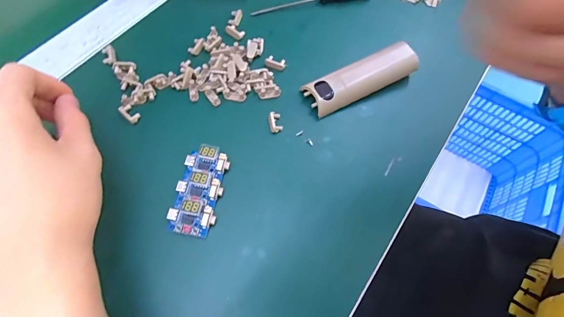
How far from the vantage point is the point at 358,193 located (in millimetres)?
306

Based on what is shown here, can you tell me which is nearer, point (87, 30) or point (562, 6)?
point (562, 6)

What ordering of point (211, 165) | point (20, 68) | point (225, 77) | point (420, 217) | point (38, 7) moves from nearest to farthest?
point (20, 68), point (211, 165), point (225, 77), point (420, 217), point (38, 7)

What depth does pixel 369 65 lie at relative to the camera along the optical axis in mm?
287

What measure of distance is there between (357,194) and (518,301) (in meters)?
0.184

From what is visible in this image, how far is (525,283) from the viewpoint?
0.312 metres

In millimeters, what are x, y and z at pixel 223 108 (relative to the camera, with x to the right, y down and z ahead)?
(-51, -43, 284)

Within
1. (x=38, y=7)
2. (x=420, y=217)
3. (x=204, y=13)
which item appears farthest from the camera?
(x=38, y=7)

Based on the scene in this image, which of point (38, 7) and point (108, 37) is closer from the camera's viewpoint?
point (108, 37)

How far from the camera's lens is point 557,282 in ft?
0.807

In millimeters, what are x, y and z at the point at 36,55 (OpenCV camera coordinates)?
(-226, -95, 300)

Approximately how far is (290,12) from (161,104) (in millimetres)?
163

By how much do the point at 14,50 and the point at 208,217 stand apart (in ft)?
2.823

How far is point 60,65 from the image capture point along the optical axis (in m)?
0.292

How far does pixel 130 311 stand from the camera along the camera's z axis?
0.682 ft

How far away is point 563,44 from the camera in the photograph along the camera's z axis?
0.128 meters

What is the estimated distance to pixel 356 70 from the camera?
0.941ft

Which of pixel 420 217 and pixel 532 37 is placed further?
pixel 420 217

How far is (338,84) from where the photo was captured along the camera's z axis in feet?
0.930

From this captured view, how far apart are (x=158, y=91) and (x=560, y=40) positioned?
0.874ft

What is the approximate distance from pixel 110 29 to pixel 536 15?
12.90 inches

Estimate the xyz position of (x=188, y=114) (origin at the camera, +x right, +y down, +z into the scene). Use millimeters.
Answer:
(-80, -37, 279)

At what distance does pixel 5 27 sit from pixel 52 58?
695 mm
